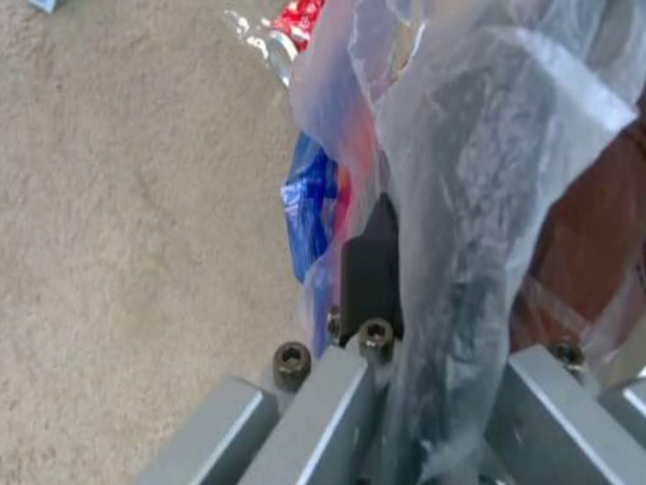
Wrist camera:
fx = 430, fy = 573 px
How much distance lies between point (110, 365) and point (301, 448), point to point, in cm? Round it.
The real-world distance between point (110, 365) and point (301, 448) is approximately 37 cm.
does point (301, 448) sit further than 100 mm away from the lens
No
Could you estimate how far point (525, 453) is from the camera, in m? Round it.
Looking through the camera, point (525, 453) is about 0.08 m away.
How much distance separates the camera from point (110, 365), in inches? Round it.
Point (110, 365) sits 15 in from the camera.
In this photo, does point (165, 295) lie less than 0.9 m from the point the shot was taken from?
Yes
